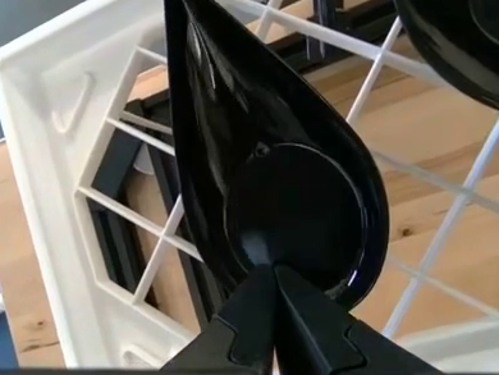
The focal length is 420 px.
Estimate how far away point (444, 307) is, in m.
0.238
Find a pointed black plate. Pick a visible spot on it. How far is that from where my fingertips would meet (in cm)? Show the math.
Where the fingertips would meet: pixel (279, 288), depth ≈ 11.0 cm
Pointed black plate: pixel (284, 193), depth ≈ 11.0 cm
Forward = object depth − fingertip depth = 11.0 − 11.0 = 0.0 cm
Right of the fingertips ≈ 0.2 cm
Down from the fingertips ≈ -2.5 cm
Distance = √(forward² + right² + down²) = √(0.0² + 0.2² + (-2.5)²) = 2.5 cm
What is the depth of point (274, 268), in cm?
10.4
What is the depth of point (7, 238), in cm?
32.9
